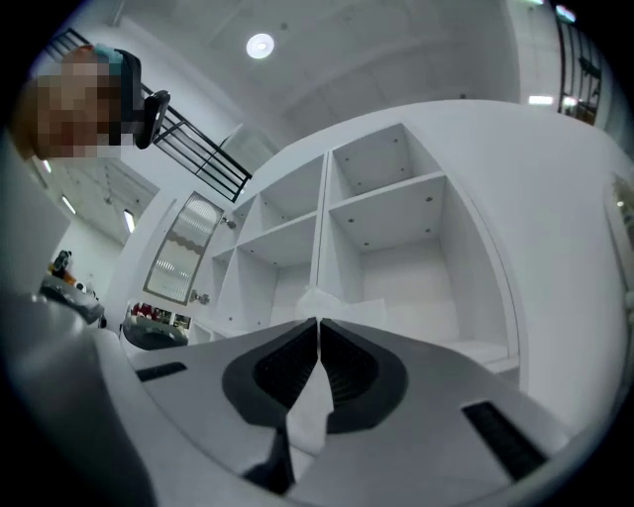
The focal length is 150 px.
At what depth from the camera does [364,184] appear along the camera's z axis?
613 mm

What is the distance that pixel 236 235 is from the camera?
2.954 ft

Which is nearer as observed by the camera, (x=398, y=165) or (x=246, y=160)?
(x=398, y=165)

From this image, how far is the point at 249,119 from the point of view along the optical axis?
289.5cm

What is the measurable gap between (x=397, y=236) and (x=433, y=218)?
0.115m

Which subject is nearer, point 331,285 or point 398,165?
point 331,285

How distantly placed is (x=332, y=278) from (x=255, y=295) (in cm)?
45.2

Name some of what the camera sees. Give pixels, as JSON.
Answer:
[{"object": "pack", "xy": [341, 305]}]

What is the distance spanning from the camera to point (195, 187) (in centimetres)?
69.8

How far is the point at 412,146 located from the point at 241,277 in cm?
77.7

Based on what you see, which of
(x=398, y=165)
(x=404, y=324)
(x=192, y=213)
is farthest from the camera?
(x=192, y=213)

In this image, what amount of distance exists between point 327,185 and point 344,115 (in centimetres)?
388.8

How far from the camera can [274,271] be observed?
2.398 feet

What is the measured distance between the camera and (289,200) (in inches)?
30.33

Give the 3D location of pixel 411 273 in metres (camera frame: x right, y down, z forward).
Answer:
(0.279, 0.072, 0.402)

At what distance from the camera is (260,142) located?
342.5 centimetres

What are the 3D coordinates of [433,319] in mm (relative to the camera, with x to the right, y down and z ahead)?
(304, 185, 317)

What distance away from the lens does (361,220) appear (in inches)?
14.64
